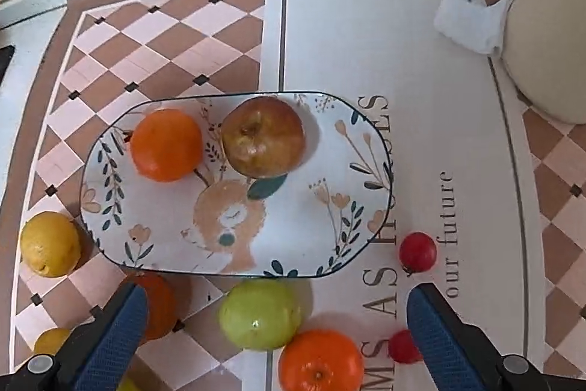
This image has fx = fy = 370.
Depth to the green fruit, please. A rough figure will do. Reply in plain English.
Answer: It's roughly 24 cm from the lens.
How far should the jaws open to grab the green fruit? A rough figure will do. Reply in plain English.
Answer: About 6 cm across.
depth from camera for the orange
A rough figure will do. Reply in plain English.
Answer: It's 23 cm away.
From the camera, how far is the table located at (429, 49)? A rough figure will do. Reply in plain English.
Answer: Its depth is about 35 cm.
